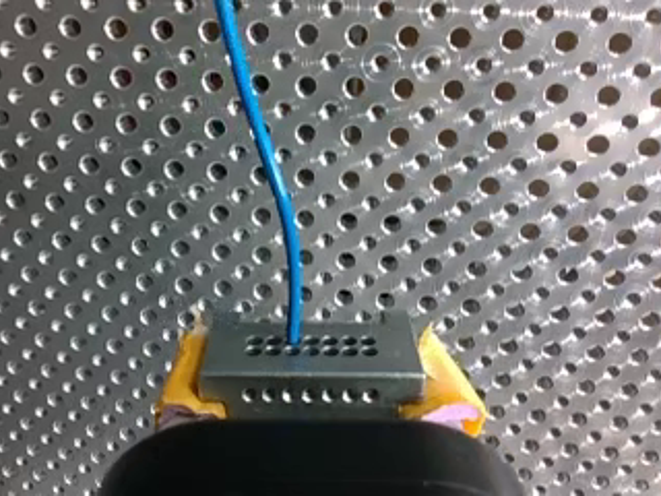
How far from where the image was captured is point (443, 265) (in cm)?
29.1

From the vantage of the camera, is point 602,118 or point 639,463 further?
point 639,463

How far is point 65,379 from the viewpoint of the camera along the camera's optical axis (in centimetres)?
33.9

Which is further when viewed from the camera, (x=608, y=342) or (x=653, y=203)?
(x=608, y=342)

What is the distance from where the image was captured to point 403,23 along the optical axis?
25.0 centimetres

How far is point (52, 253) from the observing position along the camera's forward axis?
307mm

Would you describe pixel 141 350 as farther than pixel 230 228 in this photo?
Yes

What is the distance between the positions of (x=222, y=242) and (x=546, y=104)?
0.506ft

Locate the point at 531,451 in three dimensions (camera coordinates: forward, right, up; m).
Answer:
(0.331, 0.106, -0.107)

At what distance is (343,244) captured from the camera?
29.1 centimetres

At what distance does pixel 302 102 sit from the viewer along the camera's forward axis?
0.265m

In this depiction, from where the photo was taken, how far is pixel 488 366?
31.2 centimetres

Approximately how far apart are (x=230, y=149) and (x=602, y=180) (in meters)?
0.160

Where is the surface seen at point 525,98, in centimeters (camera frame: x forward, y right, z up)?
(25.8, 7.9, 6.0)

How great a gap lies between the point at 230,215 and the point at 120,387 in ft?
0.409

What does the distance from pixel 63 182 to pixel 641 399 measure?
298mm

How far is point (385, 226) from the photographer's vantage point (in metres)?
0.290

